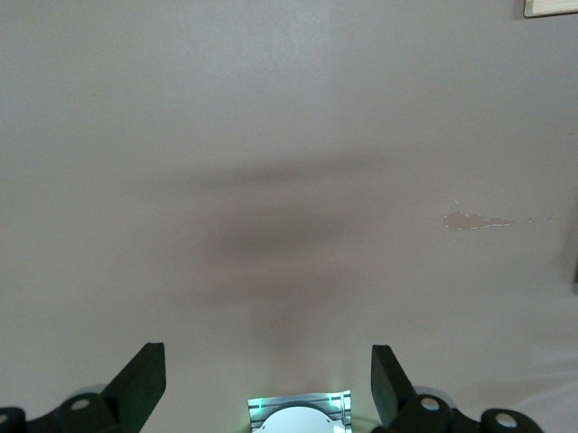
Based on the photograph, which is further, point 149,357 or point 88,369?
point 88,369

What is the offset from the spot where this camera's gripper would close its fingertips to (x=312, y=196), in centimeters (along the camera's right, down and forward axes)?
(4.0, -9.8, 35.5)

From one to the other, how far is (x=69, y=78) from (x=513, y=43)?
58.2cm

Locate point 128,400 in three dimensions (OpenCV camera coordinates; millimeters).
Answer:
(-56, 62, 118)

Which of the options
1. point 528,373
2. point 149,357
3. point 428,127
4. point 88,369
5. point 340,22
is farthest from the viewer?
point 528,373

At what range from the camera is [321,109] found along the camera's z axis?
1.566 feet

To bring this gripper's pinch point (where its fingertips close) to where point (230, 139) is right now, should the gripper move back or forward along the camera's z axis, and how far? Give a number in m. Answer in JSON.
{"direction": "forward", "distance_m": 0.321}

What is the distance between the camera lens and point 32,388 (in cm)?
61.5

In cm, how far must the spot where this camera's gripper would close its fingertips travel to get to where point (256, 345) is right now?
47.5

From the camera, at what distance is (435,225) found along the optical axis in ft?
1.79

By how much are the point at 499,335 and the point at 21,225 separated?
0.81 meters

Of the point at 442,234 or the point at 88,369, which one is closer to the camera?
the point at 442,234

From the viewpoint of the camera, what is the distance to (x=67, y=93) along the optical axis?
454 millimetres

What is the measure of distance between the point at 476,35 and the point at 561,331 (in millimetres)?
538

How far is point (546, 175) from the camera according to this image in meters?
0.53

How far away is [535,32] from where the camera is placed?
45.5cm

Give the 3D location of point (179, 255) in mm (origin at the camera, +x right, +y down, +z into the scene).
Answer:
(-174, 55, 542)

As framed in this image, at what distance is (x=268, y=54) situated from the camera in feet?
1.48

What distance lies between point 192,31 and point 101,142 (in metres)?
0.20

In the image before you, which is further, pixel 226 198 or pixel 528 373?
pixel 528 373

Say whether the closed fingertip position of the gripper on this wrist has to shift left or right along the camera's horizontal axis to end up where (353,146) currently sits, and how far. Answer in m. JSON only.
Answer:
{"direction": "right", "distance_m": 0.098}

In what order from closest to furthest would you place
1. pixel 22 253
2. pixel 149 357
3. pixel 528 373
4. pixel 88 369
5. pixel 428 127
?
pixel 149 357
pixel 428 127
pixel 22 253
pixel 88 369
pixel 528 373

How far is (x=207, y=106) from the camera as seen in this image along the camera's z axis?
0.47m

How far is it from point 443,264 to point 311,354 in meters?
0.28

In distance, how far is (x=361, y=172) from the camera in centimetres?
51.0

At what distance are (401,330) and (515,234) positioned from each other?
0.805 feet

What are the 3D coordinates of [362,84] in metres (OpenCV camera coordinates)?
(0.095, -0.183, 0.468)
